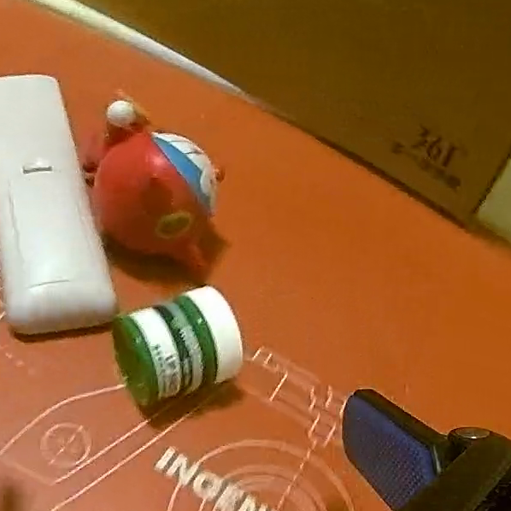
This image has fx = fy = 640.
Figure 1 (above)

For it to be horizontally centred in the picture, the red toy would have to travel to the right.
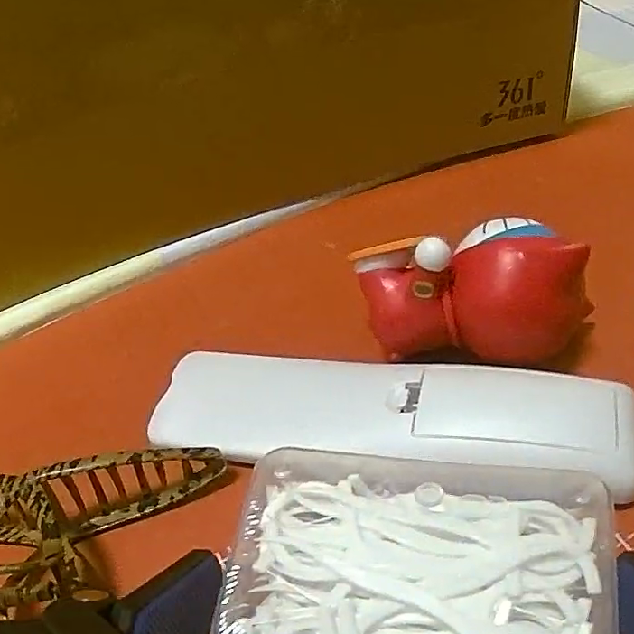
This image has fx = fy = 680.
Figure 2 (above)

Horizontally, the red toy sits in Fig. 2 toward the right.
